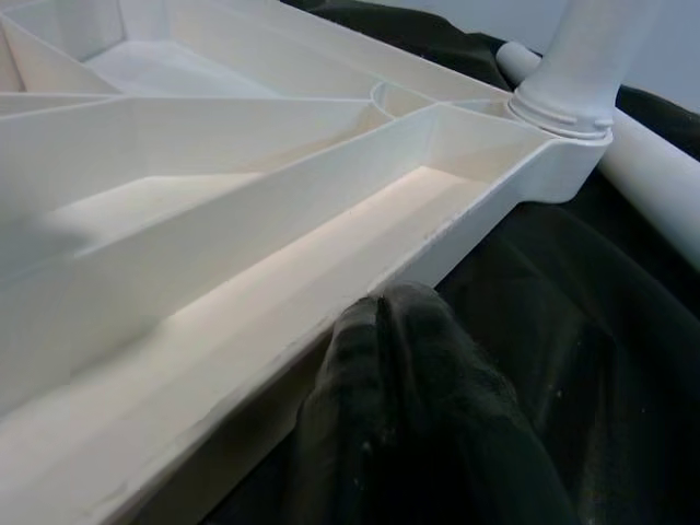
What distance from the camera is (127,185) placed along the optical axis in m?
0.141

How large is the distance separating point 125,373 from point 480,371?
74 mm

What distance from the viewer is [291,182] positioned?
0.135 metres

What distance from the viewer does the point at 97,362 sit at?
0.308 feet

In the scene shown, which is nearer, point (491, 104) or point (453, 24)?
point (491, 104)

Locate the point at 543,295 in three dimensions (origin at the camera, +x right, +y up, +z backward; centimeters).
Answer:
(6.4, -1.3, -14.7)

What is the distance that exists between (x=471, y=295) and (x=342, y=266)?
0.149 ft

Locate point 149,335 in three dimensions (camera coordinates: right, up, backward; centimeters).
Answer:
(-4.7, -1.8, -10.2)

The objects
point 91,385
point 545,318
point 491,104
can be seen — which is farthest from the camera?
point 491,104

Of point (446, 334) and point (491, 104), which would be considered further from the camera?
point (491, 104)

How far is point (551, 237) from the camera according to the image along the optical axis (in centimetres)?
17.9

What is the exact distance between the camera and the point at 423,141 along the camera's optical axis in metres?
0.188

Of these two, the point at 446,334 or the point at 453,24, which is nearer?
the point at 446,334

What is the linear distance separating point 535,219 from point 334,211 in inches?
3.53

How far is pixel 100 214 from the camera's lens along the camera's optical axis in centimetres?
12.9

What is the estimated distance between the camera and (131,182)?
0.465ft

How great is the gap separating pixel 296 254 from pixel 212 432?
73mm

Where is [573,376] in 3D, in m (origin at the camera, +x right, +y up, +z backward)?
(0.062, -0.034, -0.123)

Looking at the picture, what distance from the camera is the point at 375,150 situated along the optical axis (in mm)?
162

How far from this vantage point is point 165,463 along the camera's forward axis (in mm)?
61

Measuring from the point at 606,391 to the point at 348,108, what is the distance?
0.456 ft

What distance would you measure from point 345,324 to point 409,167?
12.6 cm

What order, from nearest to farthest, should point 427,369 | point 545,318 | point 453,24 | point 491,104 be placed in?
point 427,369 < point 545,318 < point 491,104 < point 453,24
